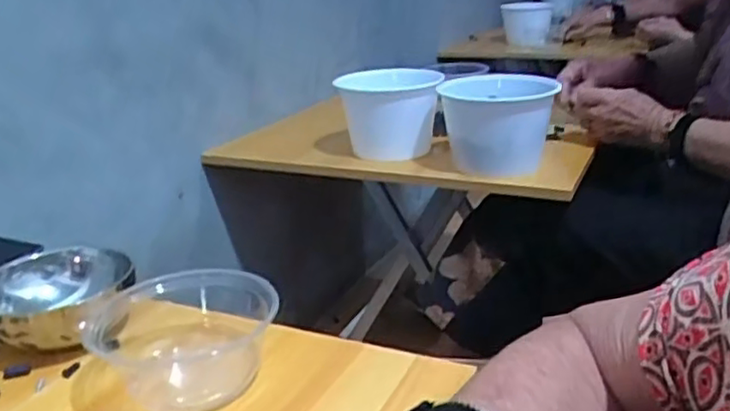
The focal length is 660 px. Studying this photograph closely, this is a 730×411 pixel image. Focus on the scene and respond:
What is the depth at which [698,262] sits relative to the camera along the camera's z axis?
0.33 metres

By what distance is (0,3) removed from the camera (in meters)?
0.79

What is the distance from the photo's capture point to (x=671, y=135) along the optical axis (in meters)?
0.91

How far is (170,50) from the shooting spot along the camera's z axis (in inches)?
39.66

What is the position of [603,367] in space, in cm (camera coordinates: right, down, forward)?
(12.1, 8.2, 33.5)

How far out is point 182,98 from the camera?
1049mm

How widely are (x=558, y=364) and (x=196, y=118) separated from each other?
2.940 feet

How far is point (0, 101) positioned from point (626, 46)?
1.40m

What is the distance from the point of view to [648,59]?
1.10 meters

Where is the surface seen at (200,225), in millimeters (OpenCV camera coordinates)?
(-266, 33, 1074)

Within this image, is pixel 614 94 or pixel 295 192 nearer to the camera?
pixel 614 94

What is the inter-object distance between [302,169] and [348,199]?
0.32 metres

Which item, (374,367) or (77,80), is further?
(77,80)

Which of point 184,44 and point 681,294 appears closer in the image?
point 681,294

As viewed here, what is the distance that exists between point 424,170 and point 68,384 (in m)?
0.56

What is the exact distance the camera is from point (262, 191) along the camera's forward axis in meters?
1.25

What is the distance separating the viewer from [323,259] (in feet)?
5.06

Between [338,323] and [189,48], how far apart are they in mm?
900

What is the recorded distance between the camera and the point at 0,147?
0.76 m

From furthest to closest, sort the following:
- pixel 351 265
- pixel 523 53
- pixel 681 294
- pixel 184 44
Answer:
pixel 523 53
pixel 351 265
pixel 184 44
pixel 681 294

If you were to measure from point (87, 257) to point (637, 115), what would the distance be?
0.73 metres

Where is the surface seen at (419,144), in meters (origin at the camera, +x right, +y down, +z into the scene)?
(0.088, -0.099, 1.067)

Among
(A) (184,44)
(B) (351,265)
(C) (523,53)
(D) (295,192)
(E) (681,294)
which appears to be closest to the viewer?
(E) (681,294)
